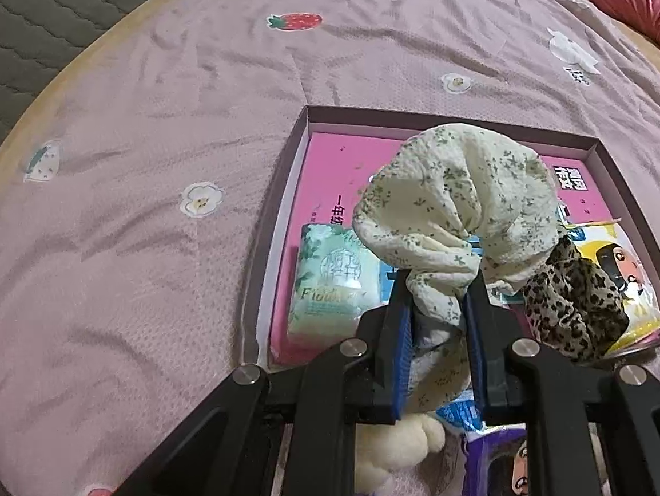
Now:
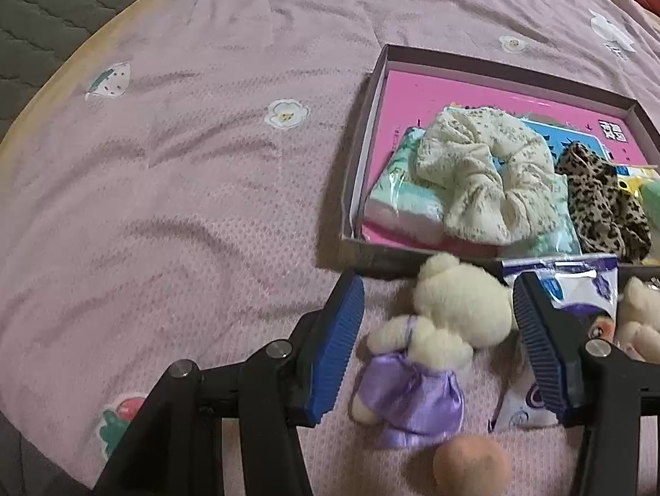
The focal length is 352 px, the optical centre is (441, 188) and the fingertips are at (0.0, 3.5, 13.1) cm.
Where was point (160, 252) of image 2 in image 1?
[96, 357]
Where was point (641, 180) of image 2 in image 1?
[602, 243]
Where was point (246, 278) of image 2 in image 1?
[168, 390]
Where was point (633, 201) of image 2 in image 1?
[596, 273]
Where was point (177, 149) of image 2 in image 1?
[105, 242]
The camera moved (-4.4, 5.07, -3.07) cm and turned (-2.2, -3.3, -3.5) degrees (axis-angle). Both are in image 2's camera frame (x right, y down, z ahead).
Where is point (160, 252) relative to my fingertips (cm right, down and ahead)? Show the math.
Same point in image 1: (96, 357)
Lens distortion: too large to triangulate
Depth ≈ 16.4 cm
Right of the camera ≈ -17.5 cm
Down from the camera ≈ 3.9 cm
Offset = (right, down, depth) − fingertips = (-17.5, 3.9, 16.4) − (0.0, 3.5, 13.1) = (-17.5, 0.4, 3.3) cm
Between the fingers? no
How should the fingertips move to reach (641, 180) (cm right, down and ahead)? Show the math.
Same point in image 1: (602, 243)
Lens distortion: too large to triangulate
Depth ≈ 29.4 cm
Right of the camera ≈ 19.0 cm
Down from the camera ≈ -0.8 cm
Offset = (right, down, depth) − fingertips = (19.0, -0.8, 29.4) − (0.0, 3.5, 13.1) = (19.0, -4.3, 16.3) cm
Between the fingers? no
